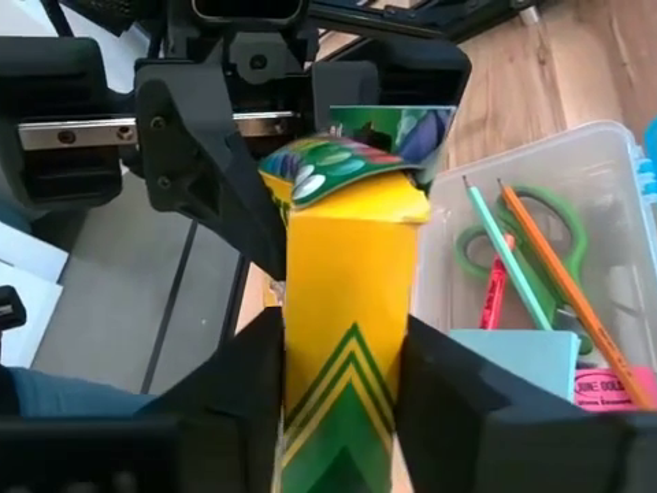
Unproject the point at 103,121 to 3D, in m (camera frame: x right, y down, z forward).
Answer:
(-0.072, -0.040, 0.135)

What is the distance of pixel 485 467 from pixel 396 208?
0.140 feet

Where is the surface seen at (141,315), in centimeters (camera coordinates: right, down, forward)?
(-105.4, 38.9, 241.3)

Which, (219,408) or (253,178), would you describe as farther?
(253,178)

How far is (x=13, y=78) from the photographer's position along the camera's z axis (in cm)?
11.2

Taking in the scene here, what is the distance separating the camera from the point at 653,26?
32.8 cm

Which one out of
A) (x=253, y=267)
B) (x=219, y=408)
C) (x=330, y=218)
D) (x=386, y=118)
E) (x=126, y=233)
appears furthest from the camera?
(x=126, y=233)

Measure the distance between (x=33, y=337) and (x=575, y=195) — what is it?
344.0 centimetres

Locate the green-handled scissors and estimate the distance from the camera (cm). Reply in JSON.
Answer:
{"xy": [542, 221], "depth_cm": 30.8}

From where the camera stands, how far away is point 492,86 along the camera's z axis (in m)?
0.393

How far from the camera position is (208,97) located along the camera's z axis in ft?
0.403

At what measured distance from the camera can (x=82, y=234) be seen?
3.557 meters

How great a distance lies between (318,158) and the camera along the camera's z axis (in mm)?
92

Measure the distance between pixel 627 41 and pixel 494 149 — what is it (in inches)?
4.45

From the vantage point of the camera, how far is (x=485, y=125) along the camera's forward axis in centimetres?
37.9

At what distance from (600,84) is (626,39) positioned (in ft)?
0.132

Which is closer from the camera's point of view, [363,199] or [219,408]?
[219,408]

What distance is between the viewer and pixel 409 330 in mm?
89
